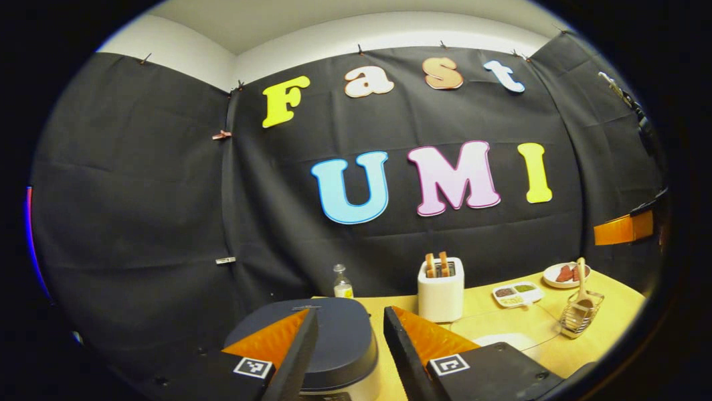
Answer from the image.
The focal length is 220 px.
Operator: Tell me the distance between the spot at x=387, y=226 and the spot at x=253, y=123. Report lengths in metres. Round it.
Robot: 0.97
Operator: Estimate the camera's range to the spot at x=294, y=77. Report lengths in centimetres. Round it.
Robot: 105
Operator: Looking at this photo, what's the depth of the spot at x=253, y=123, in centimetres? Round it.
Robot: 106
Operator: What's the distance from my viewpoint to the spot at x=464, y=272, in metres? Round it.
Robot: 0.77
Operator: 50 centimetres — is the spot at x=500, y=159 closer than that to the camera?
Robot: no
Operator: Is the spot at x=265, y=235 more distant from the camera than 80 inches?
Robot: no
